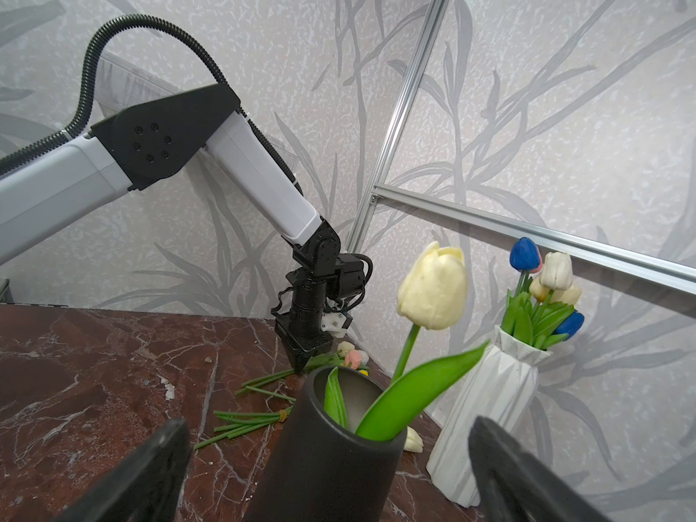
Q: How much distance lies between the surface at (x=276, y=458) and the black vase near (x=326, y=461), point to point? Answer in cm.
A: 4.3
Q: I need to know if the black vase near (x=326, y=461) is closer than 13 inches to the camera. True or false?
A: True
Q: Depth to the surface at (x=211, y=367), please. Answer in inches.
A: 19.2
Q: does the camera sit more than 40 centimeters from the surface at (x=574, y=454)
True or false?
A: True
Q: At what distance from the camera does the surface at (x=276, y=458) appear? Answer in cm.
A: 18.7
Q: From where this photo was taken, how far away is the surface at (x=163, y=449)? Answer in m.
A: 0.075
